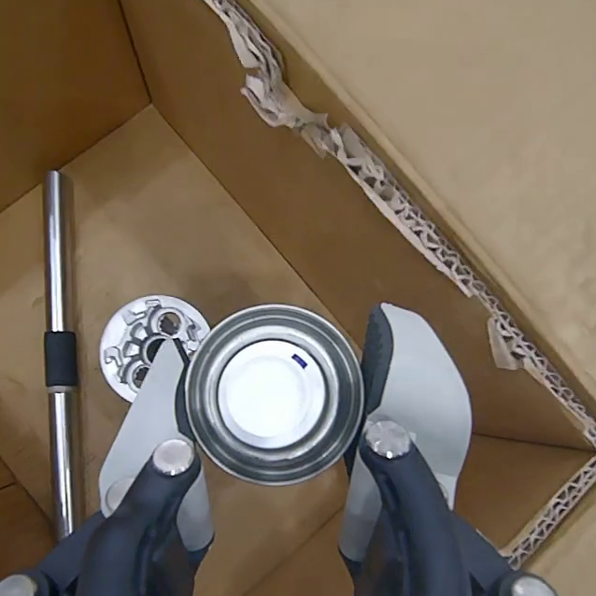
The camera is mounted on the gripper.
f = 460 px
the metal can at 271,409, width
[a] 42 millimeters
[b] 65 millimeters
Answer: a
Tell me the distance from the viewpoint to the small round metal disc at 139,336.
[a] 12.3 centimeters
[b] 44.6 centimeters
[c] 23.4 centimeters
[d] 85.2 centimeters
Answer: c
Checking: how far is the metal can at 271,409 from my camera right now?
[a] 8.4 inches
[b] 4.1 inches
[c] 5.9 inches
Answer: b
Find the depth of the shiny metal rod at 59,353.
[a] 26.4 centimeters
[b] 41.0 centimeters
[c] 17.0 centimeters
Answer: a
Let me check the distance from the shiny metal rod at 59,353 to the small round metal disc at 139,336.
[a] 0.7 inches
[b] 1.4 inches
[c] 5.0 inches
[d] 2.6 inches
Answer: d
